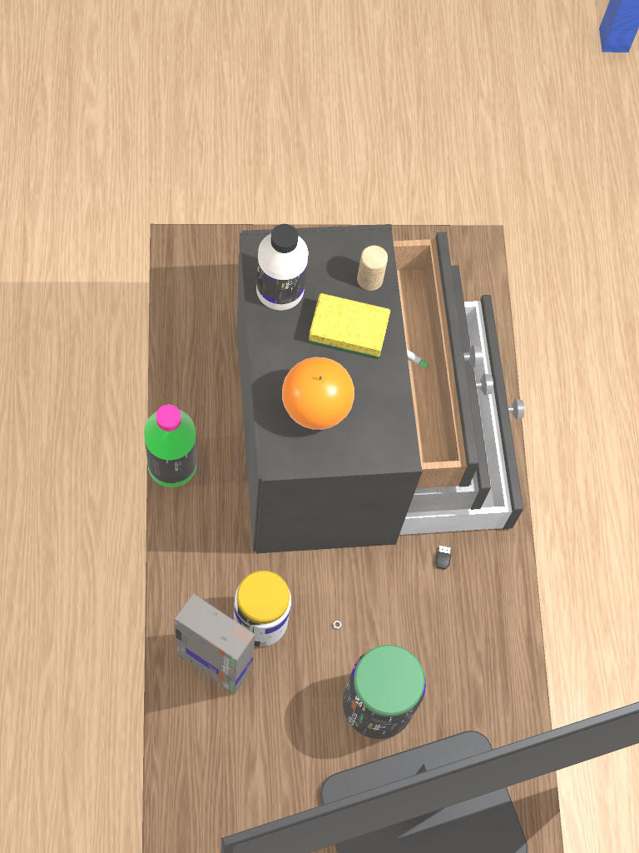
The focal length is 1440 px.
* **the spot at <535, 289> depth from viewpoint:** 280 cm
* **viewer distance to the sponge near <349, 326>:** 167 cm
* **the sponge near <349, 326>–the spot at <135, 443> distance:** 103 cm
